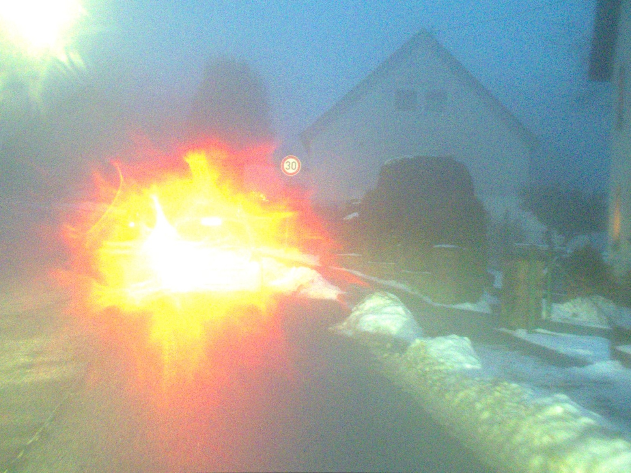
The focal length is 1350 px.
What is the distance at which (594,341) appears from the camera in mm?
17187

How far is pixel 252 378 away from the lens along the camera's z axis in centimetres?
1253

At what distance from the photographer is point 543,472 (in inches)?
297

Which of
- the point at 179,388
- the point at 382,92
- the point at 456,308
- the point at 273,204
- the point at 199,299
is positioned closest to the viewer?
the point at 179,388

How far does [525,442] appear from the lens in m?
8.34

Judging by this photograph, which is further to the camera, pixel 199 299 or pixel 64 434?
pixel 199 299

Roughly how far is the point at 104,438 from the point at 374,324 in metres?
8.05

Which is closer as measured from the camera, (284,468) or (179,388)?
(284,468)

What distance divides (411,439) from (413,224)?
17813 mm

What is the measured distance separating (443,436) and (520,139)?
47.1 meters

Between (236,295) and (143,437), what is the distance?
10.9 m

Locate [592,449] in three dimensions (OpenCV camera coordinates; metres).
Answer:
(1.46, 1.11, 7.13)

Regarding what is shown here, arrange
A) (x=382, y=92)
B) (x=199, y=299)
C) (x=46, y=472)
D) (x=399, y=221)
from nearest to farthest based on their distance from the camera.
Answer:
1. (x=46, y=472)
2. (x=199, y=299)
3. (x=399, y=221)
4. (x=382, y=92)

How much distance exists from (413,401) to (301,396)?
0.94 metres

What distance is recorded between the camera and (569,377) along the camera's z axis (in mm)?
13147

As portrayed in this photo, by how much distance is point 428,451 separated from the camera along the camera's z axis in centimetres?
894

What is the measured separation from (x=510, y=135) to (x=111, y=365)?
145 ft

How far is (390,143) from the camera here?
56.2m

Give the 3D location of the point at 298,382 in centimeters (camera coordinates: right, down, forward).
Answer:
(-16, 134, 1250)

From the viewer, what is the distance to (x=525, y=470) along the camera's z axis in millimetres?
7930

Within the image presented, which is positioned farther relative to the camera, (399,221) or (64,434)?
(399,221)

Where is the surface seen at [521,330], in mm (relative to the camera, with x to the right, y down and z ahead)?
(2735, 1247, 18009)

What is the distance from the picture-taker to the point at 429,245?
957 inches
